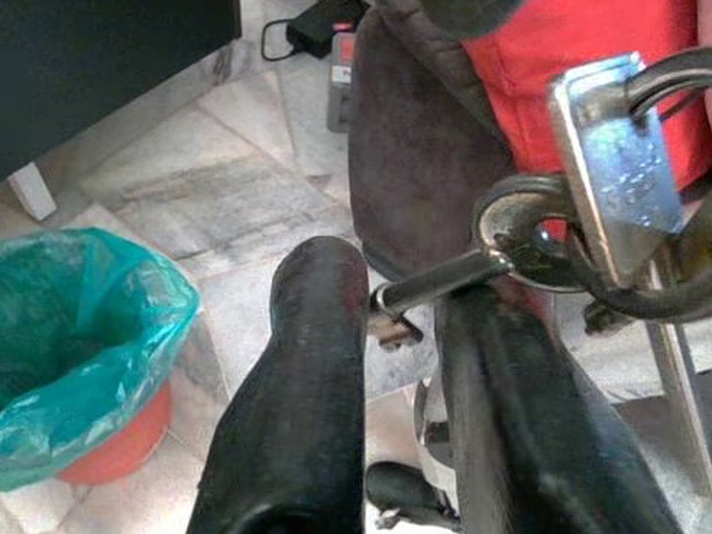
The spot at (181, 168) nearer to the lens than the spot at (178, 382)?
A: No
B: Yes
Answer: A
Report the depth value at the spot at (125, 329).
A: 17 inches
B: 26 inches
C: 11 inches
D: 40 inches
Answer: B
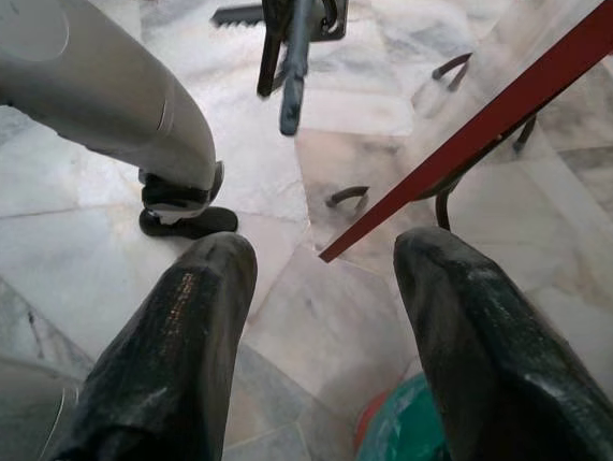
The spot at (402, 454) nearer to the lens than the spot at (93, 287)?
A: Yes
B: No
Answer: A
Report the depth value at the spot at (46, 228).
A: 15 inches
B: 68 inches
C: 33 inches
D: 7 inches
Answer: C
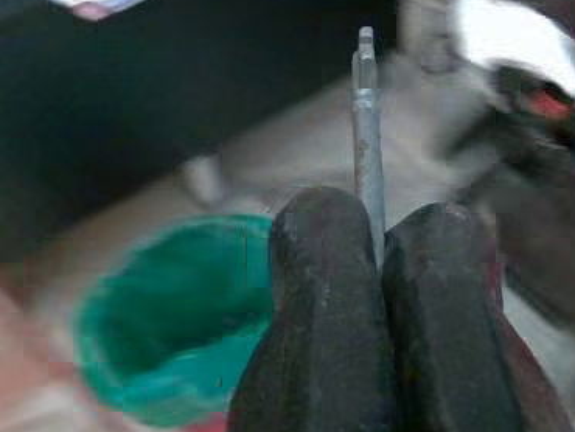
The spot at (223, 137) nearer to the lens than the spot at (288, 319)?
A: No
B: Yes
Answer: A
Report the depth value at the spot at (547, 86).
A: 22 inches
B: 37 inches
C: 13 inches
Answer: C
